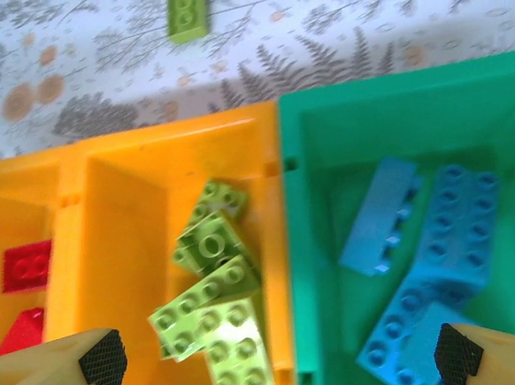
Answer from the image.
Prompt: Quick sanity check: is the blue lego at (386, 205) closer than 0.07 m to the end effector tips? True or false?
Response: False.

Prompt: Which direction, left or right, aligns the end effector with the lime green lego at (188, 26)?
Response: Confirmed: left.

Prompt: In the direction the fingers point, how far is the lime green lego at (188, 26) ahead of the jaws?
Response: Approximately 0.239 m.

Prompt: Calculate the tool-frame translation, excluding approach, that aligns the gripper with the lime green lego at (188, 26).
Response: Move 0.069 m left and 0.090 m up.

